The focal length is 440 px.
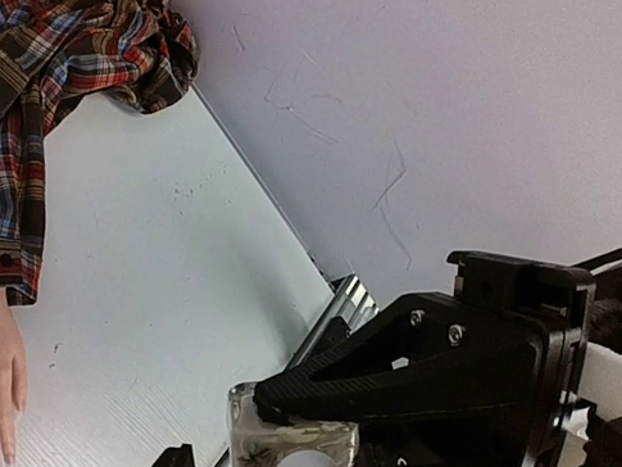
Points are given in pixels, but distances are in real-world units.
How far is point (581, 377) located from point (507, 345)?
43 millimetres

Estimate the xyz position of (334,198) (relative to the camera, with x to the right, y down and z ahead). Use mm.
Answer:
(38, -58, 714)

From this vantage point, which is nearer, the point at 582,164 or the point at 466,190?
the point at 582,164

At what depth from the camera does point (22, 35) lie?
1.295 feet

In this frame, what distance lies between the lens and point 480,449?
0.129m

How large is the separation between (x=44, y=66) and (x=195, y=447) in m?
0.487

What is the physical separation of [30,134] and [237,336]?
0.370m

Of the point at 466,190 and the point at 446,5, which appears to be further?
the point at 466,190

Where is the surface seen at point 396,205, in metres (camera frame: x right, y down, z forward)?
(0.134, -0.043, 0.671)

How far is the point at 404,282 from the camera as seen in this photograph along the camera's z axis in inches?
28.98

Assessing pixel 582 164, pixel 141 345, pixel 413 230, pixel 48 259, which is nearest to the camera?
pixel 48 259

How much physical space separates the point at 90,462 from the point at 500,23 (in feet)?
2.277

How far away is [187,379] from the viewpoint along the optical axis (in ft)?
1.625

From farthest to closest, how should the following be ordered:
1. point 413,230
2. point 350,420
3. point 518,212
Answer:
point 413,230, point 518,212, point 350,420

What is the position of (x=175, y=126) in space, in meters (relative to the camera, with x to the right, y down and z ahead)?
(-0.203, -0.162, 0.622)

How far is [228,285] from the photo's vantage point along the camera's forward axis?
59.7 centimetres

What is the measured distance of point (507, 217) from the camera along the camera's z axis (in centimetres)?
59.8

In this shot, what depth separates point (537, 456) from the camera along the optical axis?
118 millimetres

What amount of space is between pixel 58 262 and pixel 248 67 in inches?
16.52

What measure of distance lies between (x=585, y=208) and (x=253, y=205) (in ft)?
1.653

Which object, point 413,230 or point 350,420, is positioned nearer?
point 350,420

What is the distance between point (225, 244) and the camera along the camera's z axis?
0.618 m

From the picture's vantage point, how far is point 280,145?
709mm
